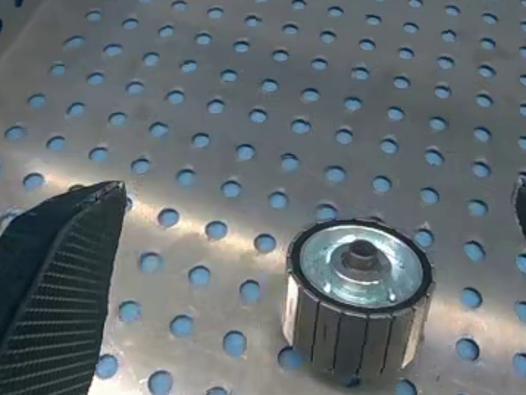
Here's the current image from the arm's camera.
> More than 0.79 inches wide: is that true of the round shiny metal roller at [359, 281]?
Yep
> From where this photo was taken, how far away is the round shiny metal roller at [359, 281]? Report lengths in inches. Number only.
7
